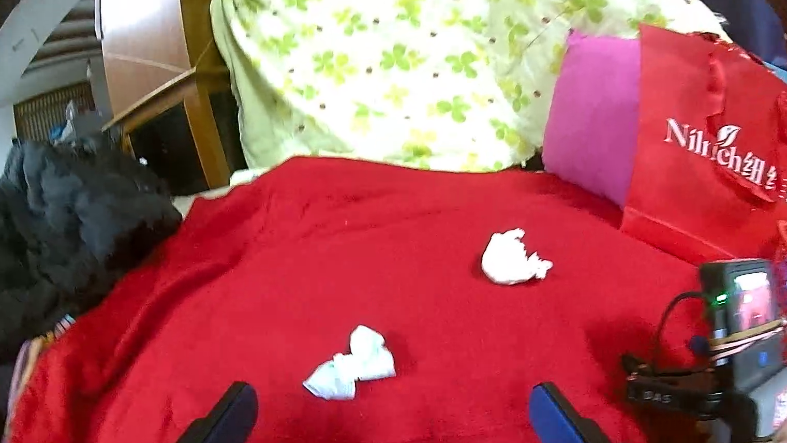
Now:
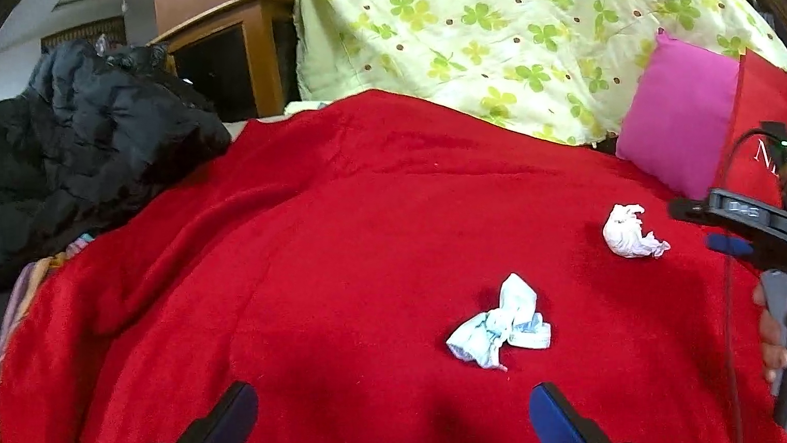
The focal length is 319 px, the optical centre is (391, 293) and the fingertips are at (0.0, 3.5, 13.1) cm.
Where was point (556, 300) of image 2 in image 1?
[421, 337]
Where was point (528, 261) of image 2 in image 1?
[405, 302]
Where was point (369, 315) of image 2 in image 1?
[280, 365]
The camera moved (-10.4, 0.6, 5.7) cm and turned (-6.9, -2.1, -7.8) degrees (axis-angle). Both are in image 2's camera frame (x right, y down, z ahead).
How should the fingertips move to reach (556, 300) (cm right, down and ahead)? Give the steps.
Match in image 1: (421, 337)
Lens distortion: too large to triangulate
Depth by eye ≈ 24.7 cm
Right of the camera ≈ 14.2 cm
Down from the camera ≈ 0.6 cm
Offset = (right, down, depth) - fingertips = (14.2, 0.6, 24.7) - (0.0, 3.5, 13.1) = (14.2, -2.9, 11.6) cm
Would the fingertips close on that exact spot? no
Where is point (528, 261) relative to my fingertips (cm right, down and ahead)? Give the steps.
Match in image 1: (405, 302)
Lens distortion: too large to triangulate
Depth by eye ≈ 28.5 cm
Right of the camera ≈ 13.1 cm
Down from the camera ≈ -3.1 cm
Offset = (right, down, depth) - fingertips = (13.1, -3.1, 28.5) - (0.0, 3.5, 13.1) = (13.1, -6.6, 15.4) cm
Would the fingertips close on that exact spot? no
